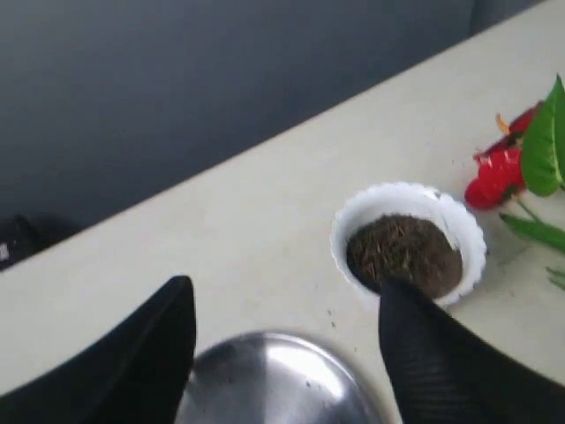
Prompt: Work out how far the spot at 381,39 is from the camera's viewpoint. (in m) Roughly is fine.
Response: 0.97

Prompt: From where the camera stands, is the spot at 427,228 or the spot at 337,23 closer?
Response: spot at 427,228

Prompt: Relative to the spot at 31,247, how far back does the spot at 397,27 sit (m)? Roughly is fine.
Response: 0.21

Prompt: I'd like the distance from the camera to the spot at 57,197. (in m) Roughly is fine.
Response: 0.85

